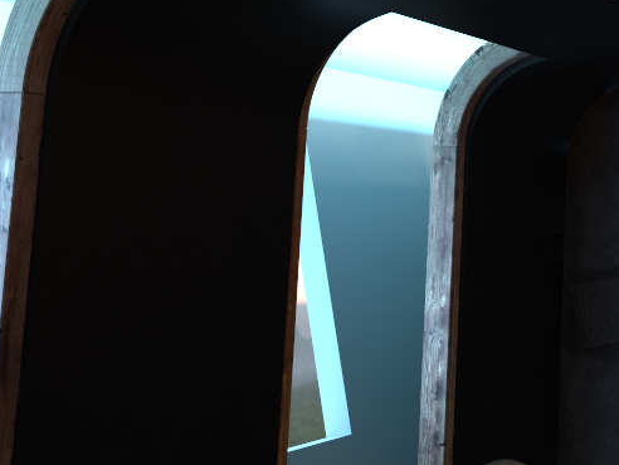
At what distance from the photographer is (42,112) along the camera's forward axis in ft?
13.9

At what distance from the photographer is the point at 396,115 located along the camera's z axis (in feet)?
28.4

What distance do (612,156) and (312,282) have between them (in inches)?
92.9

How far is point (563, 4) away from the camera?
544 centimetres

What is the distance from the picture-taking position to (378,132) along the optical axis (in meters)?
8.39

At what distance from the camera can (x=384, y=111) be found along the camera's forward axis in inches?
336

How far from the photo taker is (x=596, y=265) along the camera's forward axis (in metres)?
8.00

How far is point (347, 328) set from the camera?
24.9ft

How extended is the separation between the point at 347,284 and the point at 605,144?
2146 mm

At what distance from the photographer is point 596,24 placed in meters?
5.93

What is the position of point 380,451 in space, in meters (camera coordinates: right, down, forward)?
(0.48, 1.42, 7.61)

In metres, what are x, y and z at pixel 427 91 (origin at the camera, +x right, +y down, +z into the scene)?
(0.98, -1.17, 9.14)

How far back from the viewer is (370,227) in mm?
8043

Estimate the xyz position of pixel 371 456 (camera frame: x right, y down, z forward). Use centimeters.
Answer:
(42, 143, 752)

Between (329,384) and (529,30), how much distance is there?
284 centimetres

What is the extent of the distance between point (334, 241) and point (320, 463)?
56.8 inches
